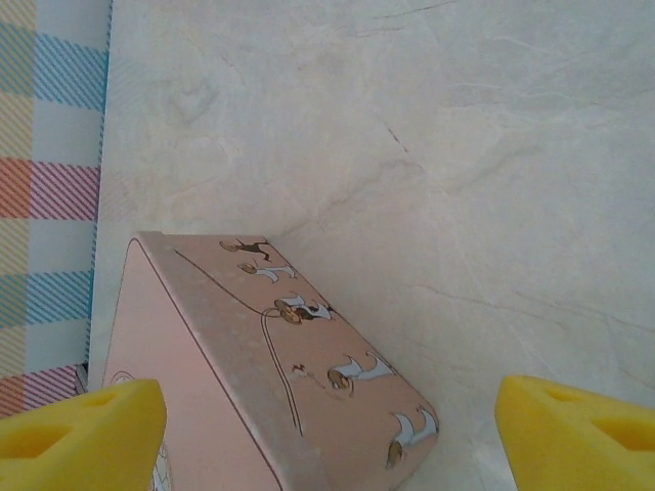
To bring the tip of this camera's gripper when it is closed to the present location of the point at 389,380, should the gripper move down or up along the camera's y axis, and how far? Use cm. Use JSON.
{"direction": "down", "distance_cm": 2.8}

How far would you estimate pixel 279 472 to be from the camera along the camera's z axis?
12.8 centimetres

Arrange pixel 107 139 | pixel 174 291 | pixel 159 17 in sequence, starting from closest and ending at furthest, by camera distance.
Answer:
pixel 174 291 → pixel 159 17 → pixel 107 139

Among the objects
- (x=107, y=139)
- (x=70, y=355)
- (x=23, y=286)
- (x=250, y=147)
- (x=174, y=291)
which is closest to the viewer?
(x=174, y=291)

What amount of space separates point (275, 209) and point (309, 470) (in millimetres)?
173

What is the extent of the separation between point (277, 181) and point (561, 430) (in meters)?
0.224

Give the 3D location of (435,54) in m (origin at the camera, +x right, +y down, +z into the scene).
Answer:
(0.051, -0.087, 0.181)

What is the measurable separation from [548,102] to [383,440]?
14.2cm

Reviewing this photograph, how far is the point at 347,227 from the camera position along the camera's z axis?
0.729 ft

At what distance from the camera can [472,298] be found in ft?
0.557

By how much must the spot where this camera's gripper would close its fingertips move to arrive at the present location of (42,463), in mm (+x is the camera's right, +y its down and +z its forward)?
(-44, -2, -33)

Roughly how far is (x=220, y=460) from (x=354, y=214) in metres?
0.132

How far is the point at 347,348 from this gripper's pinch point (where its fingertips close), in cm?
10.8

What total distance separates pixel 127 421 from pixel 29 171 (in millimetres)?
653

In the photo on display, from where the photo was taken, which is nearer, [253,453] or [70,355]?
[253,453]

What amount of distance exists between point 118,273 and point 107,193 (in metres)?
0.116

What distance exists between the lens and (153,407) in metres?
0.090

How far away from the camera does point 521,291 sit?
15.5 centimetres

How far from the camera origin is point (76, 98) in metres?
0.596

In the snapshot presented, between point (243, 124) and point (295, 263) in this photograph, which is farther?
point (243, 124)

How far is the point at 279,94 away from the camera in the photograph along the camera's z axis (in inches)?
10.44

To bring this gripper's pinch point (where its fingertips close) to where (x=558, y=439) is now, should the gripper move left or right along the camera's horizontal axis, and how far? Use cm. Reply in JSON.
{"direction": "right", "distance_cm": 4.0}

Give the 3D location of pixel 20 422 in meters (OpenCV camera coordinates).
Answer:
(-0.054, 0.032, 0.072)

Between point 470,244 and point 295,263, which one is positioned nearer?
point 470,244

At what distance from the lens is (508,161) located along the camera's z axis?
0.158m

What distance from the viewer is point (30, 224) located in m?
0.601

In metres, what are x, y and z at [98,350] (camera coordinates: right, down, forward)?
(-0.333, 0.154, 0.594)
